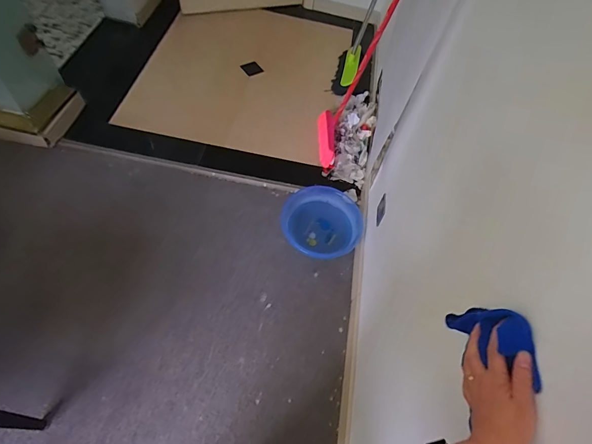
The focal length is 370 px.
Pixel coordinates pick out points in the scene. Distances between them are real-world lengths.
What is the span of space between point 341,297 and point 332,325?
0.372 ft

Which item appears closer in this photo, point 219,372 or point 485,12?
point 485,12

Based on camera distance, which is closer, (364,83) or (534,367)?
(534,367)

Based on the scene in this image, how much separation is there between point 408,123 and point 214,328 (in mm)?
929

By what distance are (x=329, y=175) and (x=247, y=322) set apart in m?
0.770

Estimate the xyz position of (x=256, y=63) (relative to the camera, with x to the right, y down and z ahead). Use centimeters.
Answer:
(-22.2, -90.5, 213.0)

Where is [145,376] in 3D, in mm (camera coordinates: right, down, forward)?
(-473, 487, 1204)

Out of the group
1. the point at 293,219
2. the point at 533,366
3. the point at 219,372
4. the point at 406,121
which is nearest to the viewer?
the point at 533,366

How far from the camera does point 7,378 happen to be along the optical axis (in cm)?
116.5

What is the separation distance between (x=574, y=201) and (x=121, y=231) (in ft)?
4.464

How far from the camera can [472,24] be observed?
76.1 centimetres

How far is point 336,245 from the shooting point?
1.504 metres

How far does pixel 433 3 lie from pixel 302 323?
3.553ft

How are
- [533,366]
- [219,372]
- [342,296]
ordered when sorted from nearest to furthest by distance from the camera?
1. [533,366]
2. [219,372]
3. [342,296]

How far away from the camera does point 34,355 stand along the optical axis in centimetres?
119.6

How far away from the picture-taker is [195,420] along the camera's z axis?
115.1cm

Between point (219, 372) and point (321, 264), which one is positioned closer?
point (219, 372)

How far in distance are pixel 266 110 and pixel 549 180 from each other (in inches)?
65.99

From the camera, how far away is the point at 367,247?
4.523 ft

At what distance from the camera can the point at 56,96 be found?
1.850 m

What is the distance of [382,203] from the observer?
1269 mm

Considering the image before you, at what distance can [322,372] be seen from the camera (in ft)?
4.004

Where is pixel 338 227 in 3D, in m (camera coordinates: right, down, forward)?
(0.181, 0.024, 1.519)
